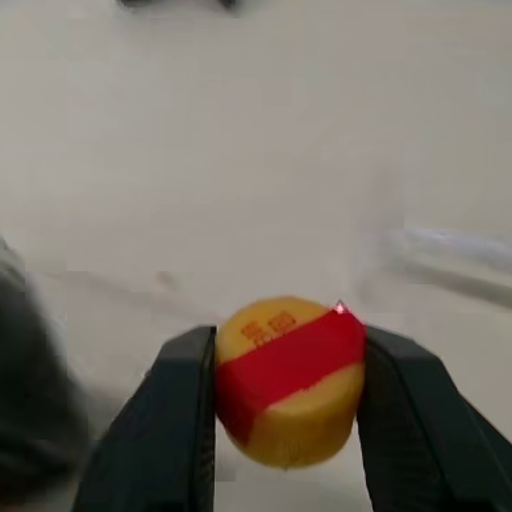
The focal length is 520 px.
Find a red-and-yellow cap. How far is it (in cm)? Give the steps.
Pixel: (290, 378)
Endpoints: (290, 296), (290, 467)
Size in pixels = 467 - 296 = 171 px
Real size ≈ 3.0 cm
Distance from the camera = focal length * real size / size in pixels = 520 * 3.0 / 171 = 9.1 cm
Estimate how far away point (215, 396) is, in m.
0.087
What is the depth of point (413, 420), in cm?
6.7
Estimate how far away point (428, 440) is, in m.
0.064
